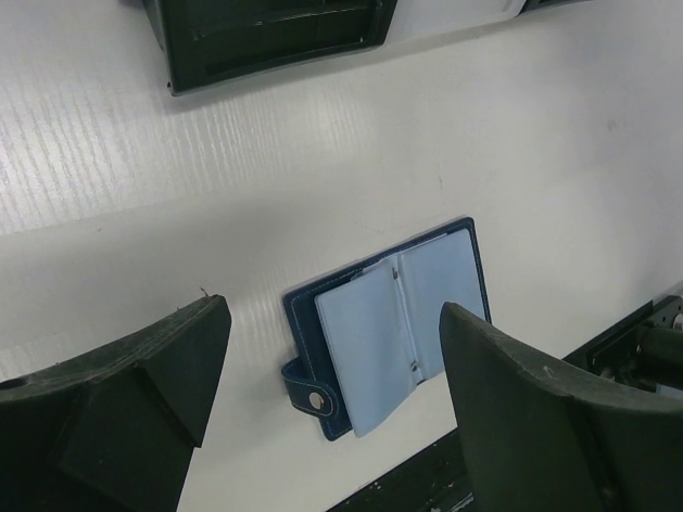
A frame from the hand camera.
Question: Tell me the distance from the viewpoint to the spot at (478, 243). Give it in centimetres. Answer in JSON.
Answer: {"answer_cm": 33}

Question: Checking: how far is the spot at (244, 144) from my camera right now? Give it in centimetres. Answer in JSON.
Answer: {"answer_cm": 23}

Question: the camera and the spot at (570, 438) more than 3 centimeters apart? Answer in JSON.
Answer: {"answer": true}

